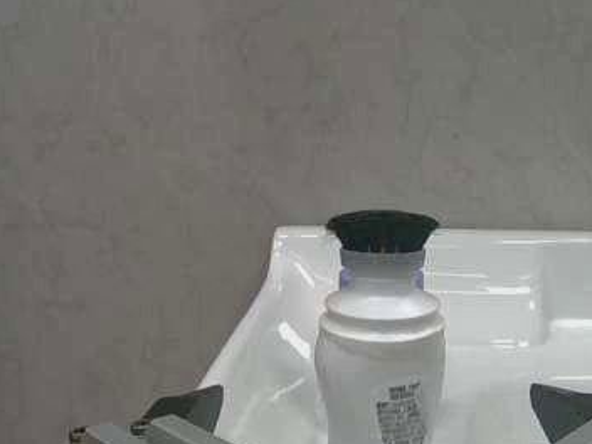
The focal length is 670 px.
- What's the distance to pixel (495, 246) from the camera position? Use centimetres. No need to be exact.
- 52cm.
- Would you say pixel (426, 105) lies more than 100cm from where the camera is? Answer yes or no.
- No.
- distance pixel (591, 120) and pixel (206, 224)
Use centimetres. No need to be exact.
- 33cm.
